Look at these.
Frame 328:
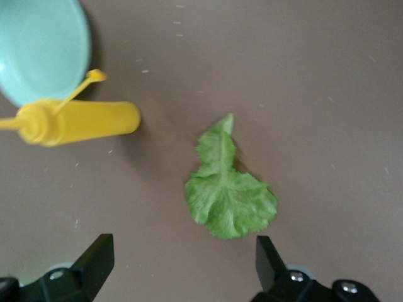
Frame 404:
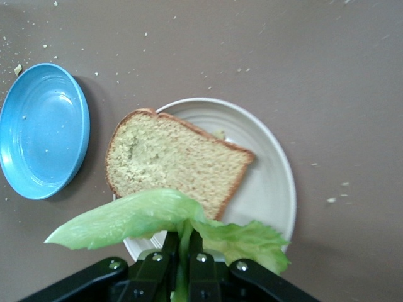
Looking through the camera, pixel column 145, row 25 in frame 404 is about 31.8 cm away.
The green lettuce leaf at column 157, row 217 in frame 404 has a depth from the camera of 15.1 cm.
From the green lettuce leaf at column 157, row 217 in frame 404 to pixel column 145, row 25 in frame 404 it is 27.1 cm.
